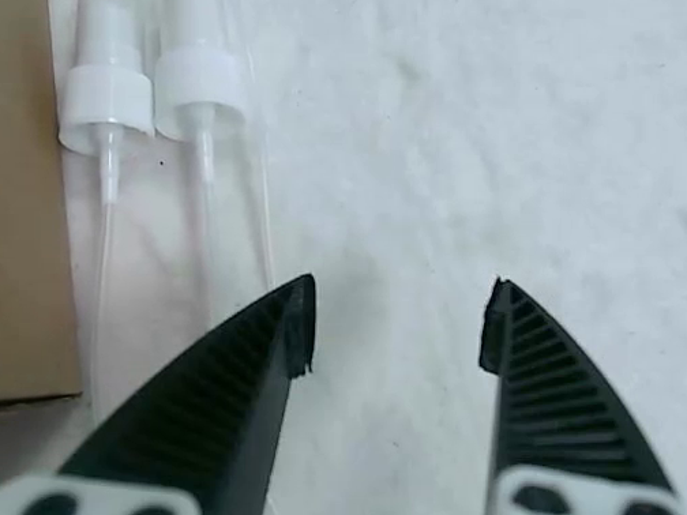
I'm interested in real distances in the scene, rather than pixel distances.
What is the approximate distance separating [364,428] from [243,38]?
0.386 feet

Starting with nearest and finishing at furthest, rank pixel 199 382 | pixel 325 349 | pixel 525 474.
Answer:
pixel 525 474 → pixel 199 382 → pixel 325 349

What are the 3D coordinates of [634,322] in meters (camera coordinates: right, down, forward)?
(0.079, 0.018, 0.167)

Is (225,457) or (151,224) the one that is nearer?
(225,457)

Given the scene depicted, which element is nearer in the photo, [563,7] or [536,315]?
[536,315]

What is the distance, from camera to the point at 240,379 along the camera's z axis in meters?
0.106

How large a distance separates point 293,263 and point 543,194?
74mm

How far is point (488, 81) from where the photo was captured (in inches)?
7.13

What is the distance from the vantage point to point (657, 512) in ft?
0.236

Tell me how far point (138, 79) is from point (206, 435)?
0.359ft

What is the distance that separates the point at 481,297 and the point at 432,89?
0.208 feet

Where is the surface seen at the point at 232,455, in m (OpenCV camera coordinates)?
(-0.016, 0.028, 0.089)

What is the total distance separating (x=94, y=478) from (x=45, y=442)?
9.4 centimetres

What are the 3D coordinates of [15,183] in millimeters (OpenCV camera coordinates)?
(-75, -17, 143)

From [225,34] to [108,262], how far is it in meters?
0.072

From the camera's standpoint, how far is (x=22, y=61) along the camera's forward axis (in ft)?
0.513

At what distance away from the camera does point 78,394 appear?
0.532 ft

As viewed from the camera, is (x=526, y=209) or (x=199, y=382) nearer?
(x=199, y=382)

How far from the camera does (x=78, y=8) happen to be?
0.570 ft

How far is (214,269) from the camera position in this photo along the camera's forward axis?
17.1 centimetres

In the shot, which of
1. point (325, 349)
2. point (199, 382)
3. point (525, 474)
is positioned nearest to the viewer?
point (525, 474)

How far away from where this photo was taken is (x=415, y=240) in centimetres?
17.2

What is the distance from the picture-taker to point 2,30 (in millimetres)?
146
